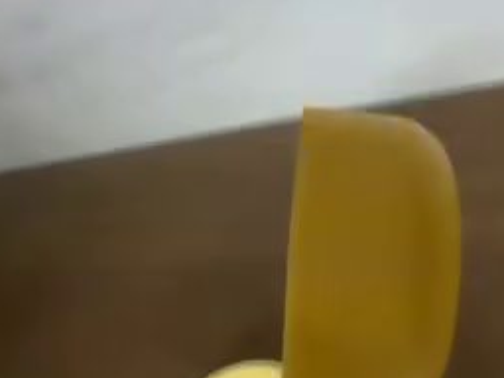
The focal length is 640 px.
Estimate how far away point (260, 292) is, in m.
0.50
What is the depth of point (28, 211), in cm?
75.7
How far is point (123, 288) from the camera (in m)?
0.59
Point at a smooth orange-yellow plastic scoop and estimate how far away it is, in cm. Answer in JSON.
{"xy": [375, 221], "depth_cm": 10.1}
